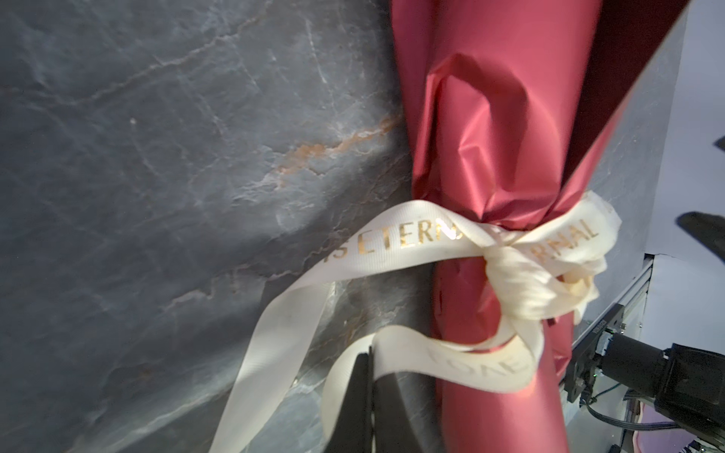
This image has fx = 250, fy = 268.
- closest between the surface at (100, 284) and the surface at (333, 92): the surface at (100, 284)
- camera distance the surface at (209, 395) minus the surface at (124, 177): 2.3 cm
- range to the surface at (72, 88): 7.1 cm
